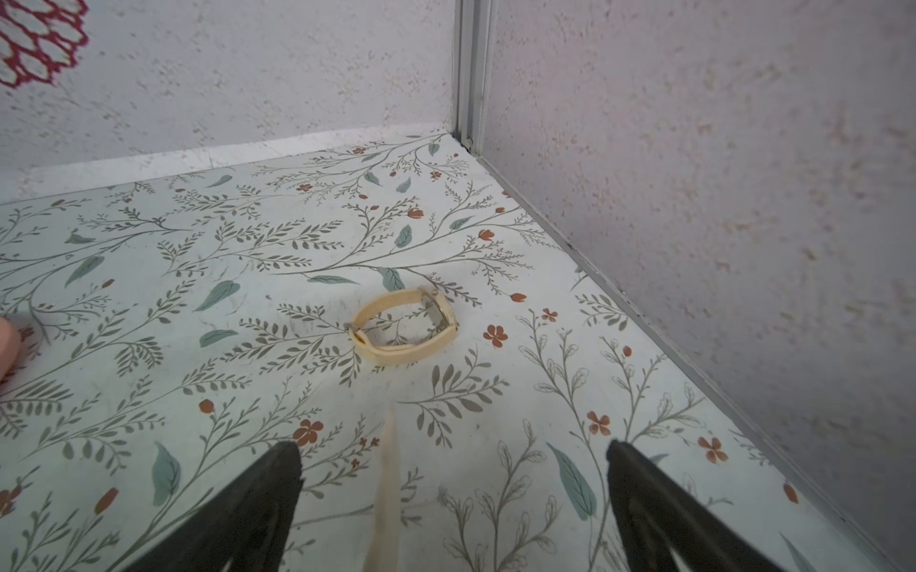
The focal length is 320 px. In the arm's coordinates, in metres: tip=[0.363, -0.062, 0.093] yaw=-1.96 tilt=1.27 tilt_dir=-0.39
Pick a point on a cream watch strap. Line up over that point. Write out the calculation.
Cream watch strap: at (411, 352)
Where the gripper would land: (451, 525)
Error right in the picture ≈ -0.024 m
Error up in the picture ≈ 0.078 m
Picture right, in the arm's axes = (cos(yaw), sin(yaw)) = (cos(-1.96), sin(-1.96)) = (-0.379, -0.925)
Picture up, in the arm's axes = (-sin(yaw), cos(yaw)) = (0.925, -0.379)
Move = error right × picture right + error up × picture up = -0.024 × (-0.379, -0.925) + 0.078 × (0.925, -0.379) = (0.081, -0.007) m
Goal = tip + move = (0.363, -0.062) + (0.081, -0.007) = (0.444, -0.069) m
Length of the move = √(0.081² + (-0.007)²) = 0.081 m
Lined up before the move (within 0.02 m)? 0.081 ≥ 0.02, so no
